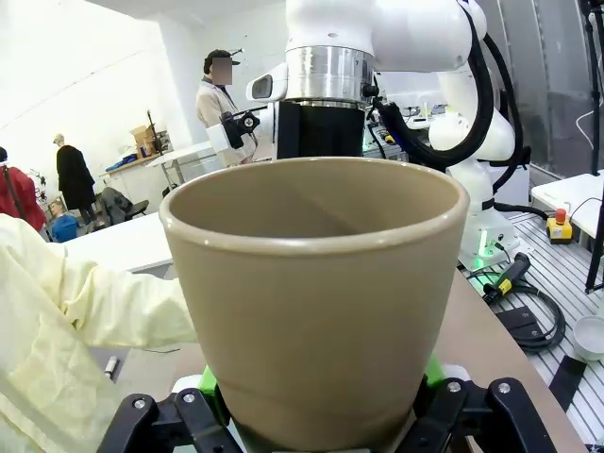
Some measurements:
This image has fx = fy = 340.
[request] At what distance from the camera does the surface at (66, 85) appear? No need to be exact.
[reply] 12 ft
[request] Of the surface at (320, 197) and the surface at (229, 36), which lies nearer to the camera?
[reply] the surface at (320, 197)
[request] Give me the depth of the surface at (561, 144). No need to be exact.
[reply] 9 ft
[request] distance from camera to the surface at (119, 55)? No need to be exact.
[reply] 12 ft
[request] Need depth of the surface at (176, 91) from the camera. No need to be exact.
[reply] 11 ft
[request] From where this photo was taken, how far away is the surface at (82, 52)? No need to be exact.
[reply] 12 ft
[request] Report the point-to-point distance between the surface at (82, 52) and the surface at (320, 197). No need to be exact.
[reply] 17 ft
[request] Calculate the distance from the surface at (119, 55) to the surface at (561, 144). No need to be exact.
[reply] 17 ft
